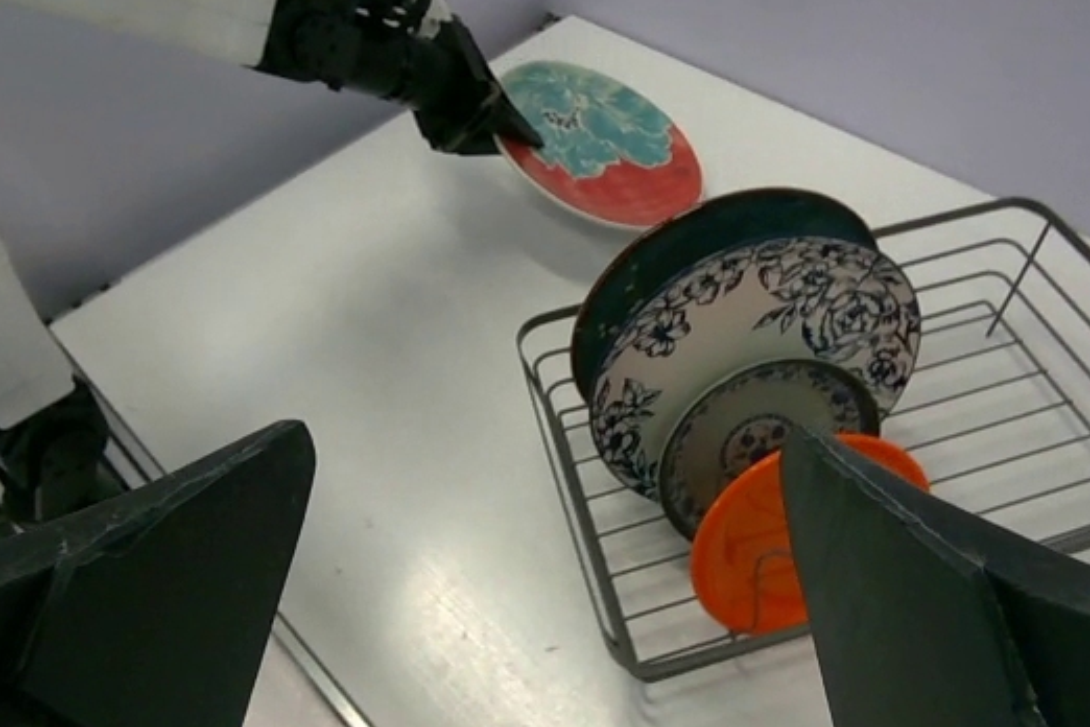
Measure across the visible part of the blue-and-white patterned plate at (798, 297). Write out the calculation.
Physical span ~ 20.7 cm
Edges: (591, 410), (913, 292)
Span in pixels = sqrt((913 - 591)**2 + (410 - 292)**2) = 343 px
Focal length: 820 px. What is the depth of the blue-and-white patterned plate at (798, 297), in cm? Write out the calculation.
Distance from the camera = focal length * physical span / span in pixels = 820 * 20.7 / 343 = 49.5 cm
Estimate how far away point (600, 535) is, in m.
0.565
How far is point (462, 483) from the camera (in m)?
0.607
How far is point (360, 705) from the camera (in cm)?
50.9
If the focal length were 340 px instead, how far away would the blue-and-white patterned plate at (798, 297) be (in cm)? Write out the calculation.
Distance from the camera = focal length * physical span / span in pixels = 340 * 20.7 / 343 = 20.5 cm
